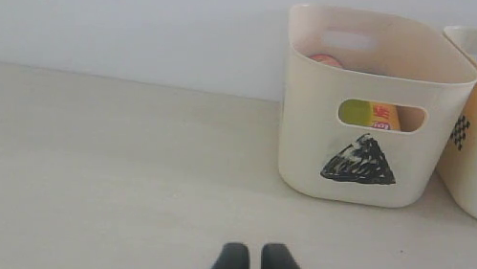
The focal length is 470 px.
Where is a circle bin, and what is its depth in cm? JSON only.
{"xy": [402, 64], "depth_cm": 60.2}
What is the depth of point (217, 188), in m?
0.48
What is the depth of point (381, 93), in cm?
39.7
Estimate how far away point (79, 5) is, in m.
0.60
